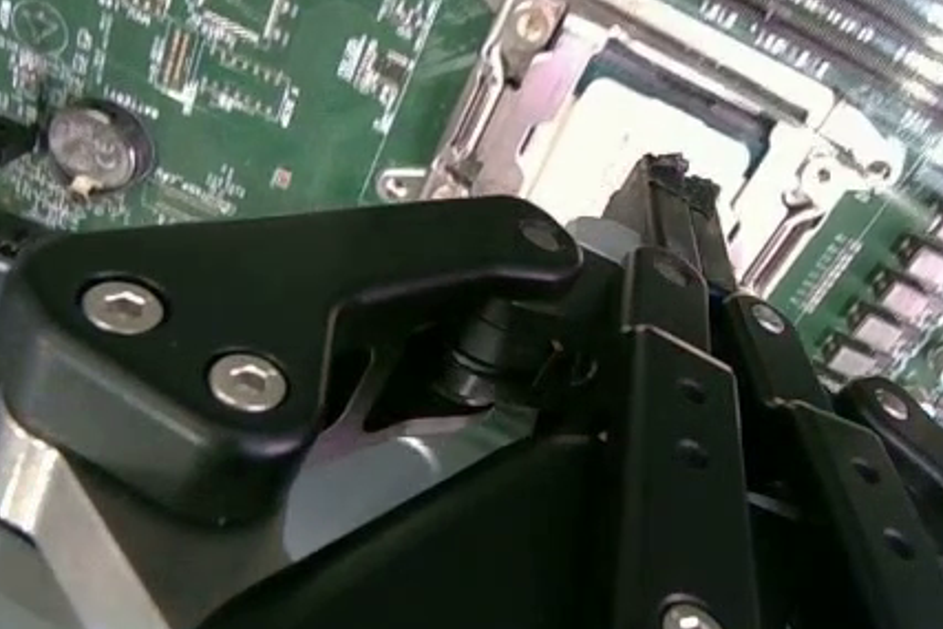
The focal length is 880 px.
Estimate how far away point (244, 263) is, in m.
0.086
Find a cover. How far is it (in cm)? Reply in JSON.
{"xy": [537, 23], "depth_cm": 17.8}
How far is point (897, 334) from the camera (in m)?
0.208
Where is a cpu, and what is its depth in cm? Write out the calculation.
Pixel: (654, 120)
Endpoints: (520, 162), (704, 125)
Size in pixels = √((704 − 520)² + (162 − 125)²) = 188 px
Actual size ≈ 4.0 cm
Depth = focal length × actual size ÷ size in pixels = 880 × 4.0 ÷ 188 = 18.7 cm
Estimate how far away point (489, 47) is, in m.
0.180
